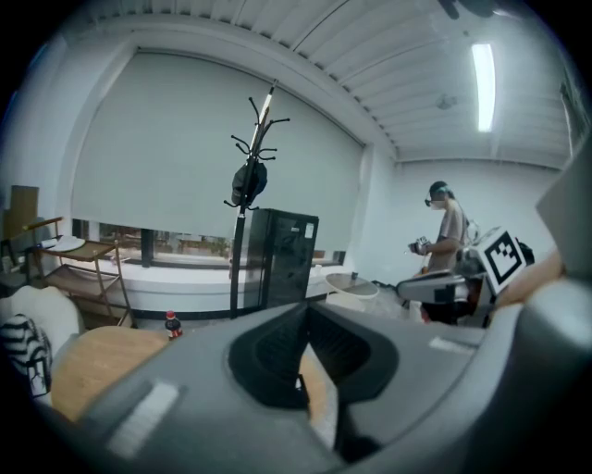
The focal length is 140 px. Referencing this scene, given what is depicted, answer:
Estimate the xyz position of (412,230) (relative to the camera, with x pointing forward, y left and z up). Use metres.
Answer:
(2.173, -2.018, 0.056)

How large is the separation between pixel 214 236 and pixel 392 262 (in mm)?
2890

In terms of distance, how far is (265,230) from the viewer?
2.725 ft

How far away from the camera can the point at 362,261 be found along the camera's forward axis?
211.4cm

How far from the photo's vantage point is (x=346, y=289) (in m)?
1.214

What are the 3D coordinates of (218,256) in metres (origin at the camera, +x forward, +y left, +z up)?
(1.277, 0.836, -0.240)

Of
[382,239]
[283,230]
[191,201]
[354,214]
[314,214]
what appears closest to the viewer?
[283,230]

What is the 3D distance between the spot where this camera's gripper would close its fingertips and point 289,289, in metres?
0.894

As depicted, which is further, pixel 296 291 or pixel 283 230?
pixel 296 291

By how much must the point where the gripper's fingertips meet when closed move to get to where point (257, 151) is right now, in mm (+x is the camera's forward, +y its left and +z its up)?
(632, 271, 540)

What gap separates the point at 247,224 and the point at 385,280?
8.802 ft

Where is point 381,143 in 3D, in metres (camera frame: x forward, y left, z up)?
(1.910, -1.327, 1.488)

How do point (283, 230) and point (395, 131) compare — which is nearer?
point (283, 230)

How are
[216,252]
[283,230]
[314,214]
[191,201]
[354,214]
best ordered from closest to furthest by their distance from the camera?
[283,230], [191,201], [216,252], [314,214], [354,214]

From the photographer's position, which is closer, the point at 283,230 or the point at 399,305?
the point at 283,230

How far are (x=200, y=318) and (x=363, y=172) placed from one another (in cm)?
274.4

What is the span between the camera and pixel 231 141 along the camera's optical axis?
40.31 inches

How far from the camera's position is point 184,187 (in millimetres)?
896

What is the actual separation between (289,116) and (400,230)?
2582 millimetres

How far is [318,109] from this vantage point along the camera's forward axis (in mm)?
1423

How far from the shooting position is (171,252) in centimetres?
101.9

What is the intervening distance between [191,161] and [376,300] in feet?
9.135

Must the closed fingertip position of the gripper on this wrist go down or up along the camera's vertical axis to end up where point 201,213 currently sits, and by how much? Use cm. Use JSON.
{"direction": "up", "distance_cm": 21.8}

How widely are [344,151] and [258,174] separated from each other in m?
1.578

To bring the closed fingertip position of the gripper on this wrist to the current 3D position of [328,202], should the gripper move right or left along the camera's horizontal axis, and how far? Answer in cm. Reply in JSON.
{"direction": "right", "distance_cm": 34.1}

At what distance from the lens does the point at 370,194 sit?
6.437ft

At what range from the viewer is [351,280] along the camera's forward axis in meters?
1.483
